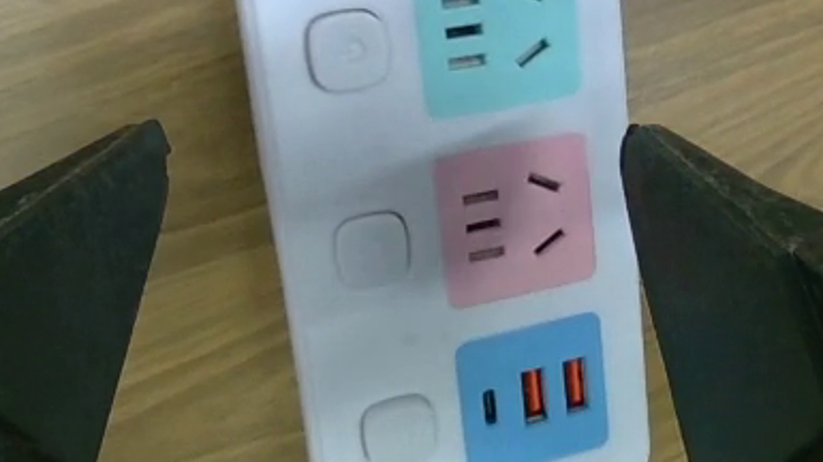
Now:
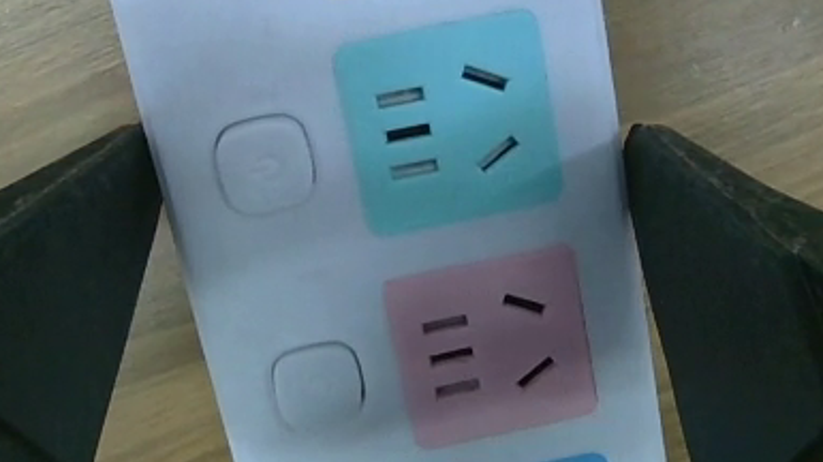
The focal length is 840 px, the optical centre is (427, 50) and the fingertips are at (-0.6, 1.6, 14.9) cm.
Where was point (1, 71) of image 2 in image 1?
out of view
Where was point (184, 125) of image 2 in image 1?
[283, 11]
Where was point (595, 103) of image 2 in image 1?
[607, 15]
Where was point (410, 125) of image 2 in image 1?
[466, 24]
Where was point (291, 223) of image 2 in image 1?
[371, 100]
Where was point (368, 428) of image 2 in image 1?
[411, 289]
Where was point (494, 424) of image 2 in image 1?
[513, 287]
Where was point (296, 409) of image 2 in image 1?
[352, 270]
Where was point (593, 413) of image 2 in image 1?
[591, 278]
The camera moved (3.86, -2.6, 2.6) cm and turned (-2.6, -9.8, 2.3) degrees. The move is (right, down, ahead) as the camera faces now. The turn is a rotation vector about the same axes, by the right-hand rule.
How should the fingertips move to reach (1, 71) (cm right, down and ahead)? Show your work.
Same point in image 1: out of view, so can't triangulate
Depth: about 16.0 cm
Right of the camera = (x - centre x) * depth / focal length = (1 - 427) * 16.0 / 840 = -8.1 cm
Down from the camera = (y - centre y) * depth / focal length = (71 - 50) * 16.0 / 840 = 0.4 cm
From the fingertips = (right, down, depth) - fingertips = (-8.1, 0.4, 16.0) - (-0.6, 1.6, 14.9) = (-7.5, -1.2, 1.1) cm
Would the fingertips close on that exact spot? no
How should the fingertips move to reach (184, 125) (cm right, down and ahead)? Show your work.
Same point in image 1: (283, 11)
Lens distortion: small
Corrected for the turn = (283, 11) rotated by (2.6, 9.8, -2.3) degrees = (426, -24)
Parallax in x = 426 - 184 = 242 px
Pixels from centre = 426 - 427 = -1 px
Depth = (focal length * move right - pixels from centre * move ahead) / parallax = (840 * 3.86 - (-1) * 2.6) / 242 = (3242.4 - (-2.6)) / 242 = 3245 / 242 = 13.4 cm
Right of the camera = (x - centre x) * depth / focal length = (184 - 427) * 13.4 / 840 = -3.9 cm
Down from the camera = (y - centre y) * depth / focal length = (125 - 50) * 13.4 / 840 = 1.2 cm
From the fingertips = (right, down, depth) - fingertips = (-3.9, 1.2, 13.4) - (-0.6, 1.6, 14.9) = (-3.3, -0.4, -1.5) cm
Would the fingertips close on that exact spot? maybe
